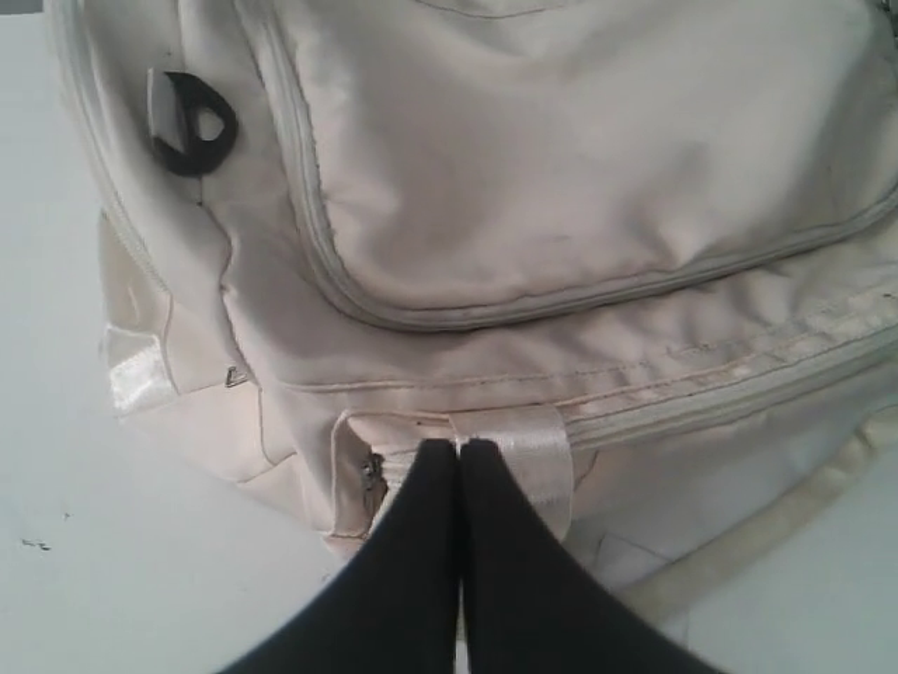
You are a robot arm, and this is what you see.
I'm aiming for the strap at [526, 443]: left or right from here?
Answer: right
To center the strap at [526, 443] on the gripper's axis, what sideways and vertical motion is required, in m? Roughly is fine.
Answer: right: 0.02 meters; down: 0.05 meters
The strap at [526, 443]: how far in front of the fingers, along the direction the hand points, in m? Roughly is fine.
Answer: about 0.09 meters
